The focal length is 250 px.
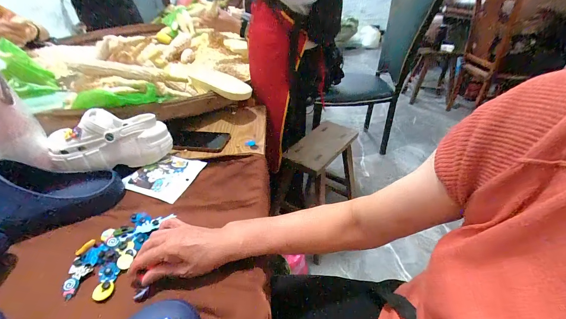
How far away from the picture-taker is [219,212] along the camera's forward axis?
0.450 metres

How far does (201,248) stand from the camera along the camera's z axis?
0.329 meters

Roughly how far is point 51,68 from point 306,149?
3.576 ft

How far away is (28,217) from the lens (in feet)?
1.346

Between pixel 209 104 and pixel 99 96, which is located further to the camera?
pixel 209 104

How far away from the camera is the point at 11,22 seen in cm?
96.1

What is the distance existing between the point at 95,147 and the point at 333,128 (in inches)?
32.19

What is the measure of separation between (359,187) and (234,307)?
49.26 inches

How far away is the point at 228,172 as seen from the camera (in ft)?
1.736

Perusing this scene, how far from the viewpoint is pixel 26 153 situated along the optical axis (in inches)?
18.44

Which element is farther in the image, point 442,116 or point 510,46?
point 442,116

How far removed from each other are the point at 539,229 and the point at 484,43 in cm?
259.1

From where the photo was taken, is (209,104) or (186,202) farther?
(209,104)

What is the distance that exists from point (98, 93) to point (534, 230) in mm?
696

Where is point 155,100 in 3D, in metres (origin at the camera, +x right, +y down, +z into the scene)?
(-0.314, -0.146, 0.623)

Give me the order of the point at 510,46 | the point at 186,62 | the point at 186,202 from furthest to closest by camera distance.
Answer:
the point at 510,46 > the point at 186,62 > the point at 186,202

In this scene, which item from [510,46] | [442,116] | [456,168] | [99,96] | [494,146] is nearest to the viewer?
[494,146]

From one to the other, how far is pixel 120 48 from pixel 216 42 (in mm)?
604

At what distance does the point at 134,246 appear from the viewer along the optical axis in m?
0.394

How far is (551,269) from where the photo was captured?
178 mm

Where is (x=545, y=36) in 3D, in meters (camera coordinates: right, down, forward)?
(2.015, -0.945, 1.944)

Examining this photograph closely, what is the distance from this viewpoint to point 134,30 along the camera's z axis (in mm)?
1544

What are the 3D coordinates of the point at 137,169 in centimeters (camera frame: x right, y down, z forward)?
(-30.5, 2.2, 52.7)
